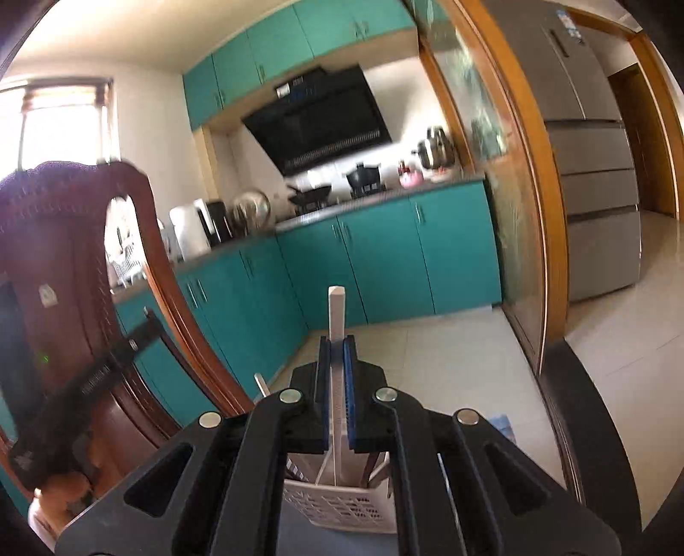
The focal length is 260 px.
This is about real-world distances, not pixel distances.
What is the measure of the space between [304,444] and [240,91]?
6.391 feet

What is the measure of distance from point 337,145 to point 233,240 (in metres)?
0.958

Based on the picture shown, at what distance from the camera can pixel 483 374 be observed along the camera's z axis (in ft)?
2.978

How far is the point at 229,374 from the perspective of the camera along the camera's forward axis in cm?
35.5

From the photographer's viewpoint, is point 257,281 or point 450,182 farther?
point 257,281

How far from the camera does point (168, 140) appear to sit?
4.412 ft

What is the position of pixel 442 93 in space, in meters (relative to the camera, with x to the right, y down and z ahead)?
(0.672, -1.189, 1.311)

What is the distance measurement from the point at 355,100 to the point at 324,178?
0.612 m

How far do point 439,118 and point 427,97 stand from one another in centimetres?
17.6

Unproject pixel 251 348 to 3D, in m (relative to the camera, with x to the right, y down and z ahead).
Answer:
(-0.419, 0.343, 1.184)

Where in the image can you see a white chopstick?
[337, 325]

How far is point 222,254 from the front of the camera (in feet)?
3.692

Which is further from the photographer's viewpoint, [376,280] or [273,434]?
[376,280]

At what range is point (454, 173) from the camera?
1361 mm

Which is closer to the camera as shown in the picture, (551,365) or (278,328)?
(551,365)

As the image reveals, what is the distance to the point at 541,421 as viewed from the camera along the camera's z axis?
22.28 inches

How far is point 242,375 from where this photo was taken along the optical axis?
109.6cm

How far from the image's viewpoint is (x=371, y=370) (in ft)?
0.311
